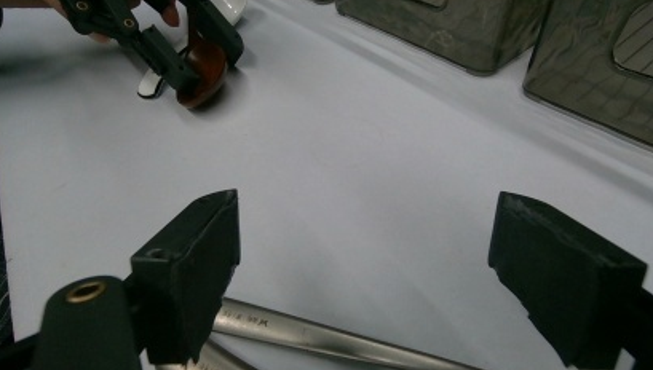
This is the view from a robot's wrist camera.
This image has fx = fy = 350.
[request] What's the depth of the spot at 375,195 in this frame in inches? Number only.
[reply] 6.4
[request] How far is the spot at 375,195 from the spot at 617,134 in inches? Number only.
[reply] 4.7
[request] what depth is the spot at 53,252 at
(Unit: inches) Number only.
[reply] 6.6
[request] Work out which of the spot at 572,338 and the spot at 526,160 is closer to the camera.
[reply] spot at 572,338
[request] which is nearer, the spot at 617,134 or the spot at 251,123
[reply] spot at 617,134
[request] What is the depth value of the spot at 417,254 in inches? Number only.
[reply] 5.5
